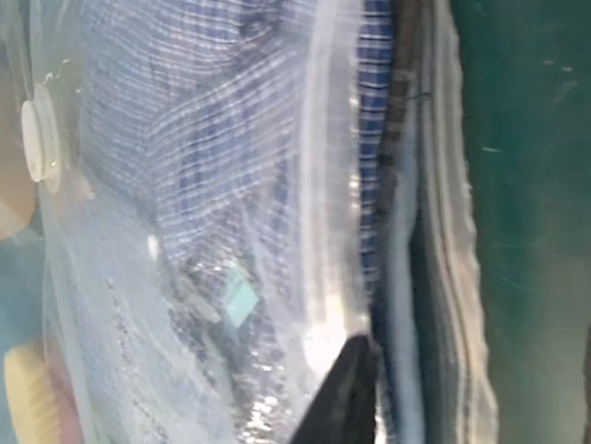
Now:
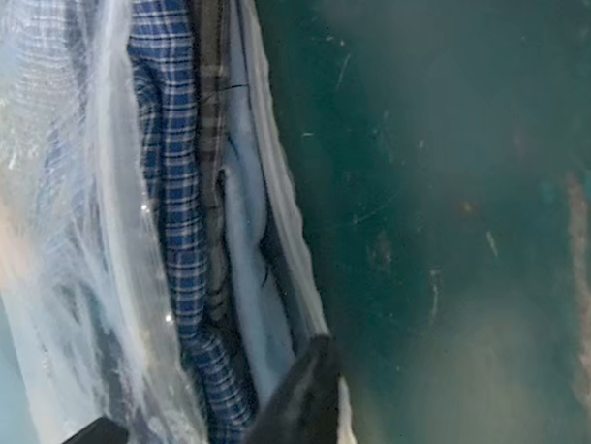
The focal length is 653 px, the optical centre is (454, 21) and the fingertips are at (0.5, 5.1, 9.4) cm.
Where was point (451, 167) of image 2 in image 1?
out of view
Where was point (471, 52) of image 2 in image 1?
out of view
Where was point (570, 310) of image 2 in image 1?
out of view
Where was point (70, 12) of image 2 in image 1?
out of view
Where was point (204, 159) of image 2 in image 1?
[385, 163]
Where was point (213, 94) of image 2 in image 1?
[400, 99]
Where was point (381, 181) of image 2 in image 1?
out of view
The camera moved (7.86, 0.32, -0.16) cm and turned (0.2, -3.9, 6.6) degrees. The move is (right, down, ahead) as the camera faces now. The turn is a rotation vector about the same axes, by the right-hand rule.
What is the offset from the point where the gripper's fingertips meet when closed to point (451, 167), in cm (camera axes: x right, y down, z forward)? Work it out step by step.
In image 1: out of view, so can't triangulate
Estimated depth ≈ 16.0 cm
Right of the camera ≈ -0.1 cm
Down from the camera ≈ 3.3 cm
Offset = (right, down, depth) - fingertips = (-0.1, 3.3, 16.0) - (0.5, 5.1, 9.4) = (-0.6, -1.8, 6.6) cm
Between the fingers? no
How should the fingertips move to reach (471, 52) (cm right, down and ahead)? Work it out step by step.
In image 1: out of view, so can't triangulate
Estimated depth ≈ 14.8 cm
Right of the camera = (x - centre x) * depth / focal length = (471 - 454) * 14.8 / 653 = 0.4 cm
Down from the camera = (y - centre y) * depth / focal length = (52 - 21) * 14.8 / 653 = 0.7 cm
Offset = (right, down, depth) - fingertips = (0.4, 0.7, 14.8) - (0.5, 5.1, 9.4) = (-0.1, -4.4, 5.4) cm
Between the fingers? no
